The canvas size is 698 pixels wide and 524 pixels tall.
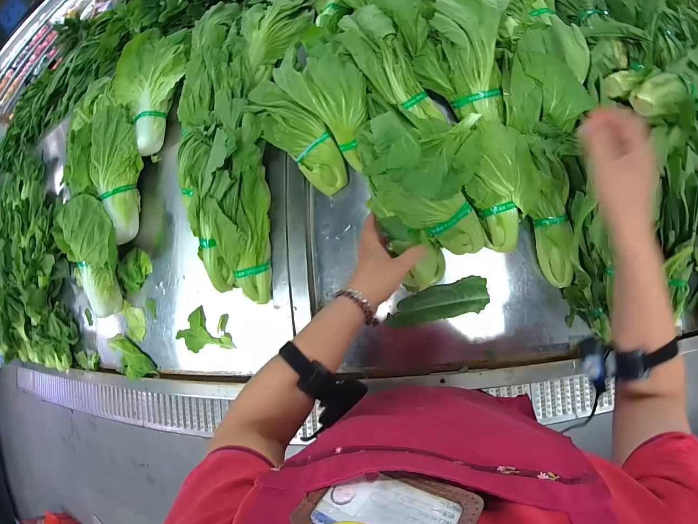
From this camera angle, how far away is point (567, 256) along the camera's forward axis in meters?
0.42

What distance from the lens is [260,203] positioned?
18.80 inches

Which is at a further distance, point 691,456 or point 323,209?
point 323,209

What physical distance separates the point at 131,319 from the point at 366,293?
1.865 feet

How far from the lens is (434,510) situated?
15.0 cm

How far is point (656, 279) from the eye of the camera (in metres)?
0.22

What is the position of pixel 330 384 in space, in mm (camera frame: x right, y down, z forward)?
(-25, 138, 369)

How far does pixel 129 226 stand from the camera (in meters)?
0.59

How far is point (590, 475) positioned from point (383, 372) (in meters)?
0.39

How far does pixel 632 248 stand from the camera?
0.23 metres

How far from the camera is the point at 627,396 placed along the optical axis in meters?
0.25

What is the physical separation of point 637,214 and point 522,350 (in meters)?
0.34

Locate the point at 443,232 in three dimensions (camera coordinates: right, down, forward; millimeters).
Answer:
(123, -39, 431)

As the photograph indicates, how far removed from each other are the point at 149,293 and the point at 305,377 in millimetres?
470

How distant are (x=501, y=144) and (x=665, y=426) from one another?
0.41m

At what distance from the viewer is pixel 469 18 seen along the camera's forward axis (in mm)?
379

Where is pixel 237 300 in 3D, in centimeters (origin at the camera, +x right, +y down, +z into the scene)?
(-20.0, 6.2, 57.4)

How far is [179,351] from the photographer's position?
60.7cm

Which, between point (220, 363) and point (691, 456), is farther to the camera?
point (220, 363)

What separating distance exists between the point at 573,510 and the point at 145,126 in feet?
2.75
